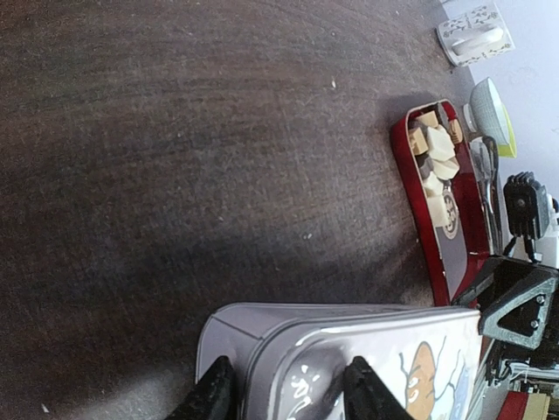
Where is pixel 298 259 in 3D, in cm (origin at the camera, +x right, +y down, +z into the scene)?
(0.6, 2.2, 16.2)

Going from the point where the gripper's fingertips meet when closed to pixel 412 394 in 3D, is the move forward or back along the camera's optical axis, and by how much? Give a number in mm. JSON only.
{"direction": "forward", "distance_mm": 23}

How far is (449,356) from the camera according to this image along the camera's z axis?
138 mm

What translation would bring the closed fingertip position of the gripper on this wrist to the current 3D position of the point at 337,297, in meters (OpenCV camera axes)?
(0.031, -0.004, 0.084)

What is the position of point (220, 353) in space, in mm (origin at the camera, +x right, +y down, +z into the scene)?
(-25, 50, 100)

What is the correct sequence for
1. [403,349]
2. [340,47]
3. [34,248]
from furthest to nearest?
[340,47] > [403,349] > [34,248]

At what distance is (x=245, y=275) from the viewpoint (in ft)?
0.462

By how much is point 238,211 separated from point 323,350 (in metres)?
0.080

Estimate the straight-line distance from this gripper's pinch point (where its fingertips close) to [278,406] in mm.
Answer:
20

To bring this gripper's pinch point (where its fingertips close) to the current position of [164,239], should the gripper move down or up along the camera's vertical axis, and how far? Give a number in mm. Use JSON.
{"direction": "up", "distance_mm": 44}

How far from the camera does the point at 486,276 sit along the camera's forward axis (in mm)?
208

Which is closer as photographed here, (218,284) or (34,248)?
(34,248)

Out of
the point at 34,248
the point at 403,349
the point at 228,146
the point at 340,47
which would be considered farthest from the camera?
the point at 340,47

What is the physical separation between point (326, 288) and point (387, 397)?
108 mm

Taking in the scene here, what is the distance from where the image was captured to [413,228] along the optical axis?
24.2cm

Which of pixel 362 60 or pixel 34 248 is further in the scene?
pixel 362 60

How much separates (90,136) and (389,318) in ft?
0.478

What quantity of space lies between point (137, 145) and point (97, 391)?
107 millimetres

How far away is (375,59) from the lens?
0.239 metres

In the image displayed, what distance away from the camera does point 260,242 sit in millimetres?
148

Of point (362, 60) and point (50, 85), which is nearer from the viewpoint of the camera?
point (50, 85)

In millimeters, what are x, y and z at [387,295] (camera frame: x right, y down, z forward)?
(76, 58, 210)

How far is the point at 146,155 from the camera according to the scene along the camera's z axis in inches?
4.58

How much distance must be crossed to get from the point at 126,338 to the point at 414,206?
22.9cm

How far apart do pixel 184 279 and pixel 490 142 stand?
44.8 centimetres

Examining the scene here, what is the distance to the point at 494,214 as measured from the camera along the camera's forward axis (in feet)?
1.174

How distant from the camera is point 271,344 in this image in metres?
0.083
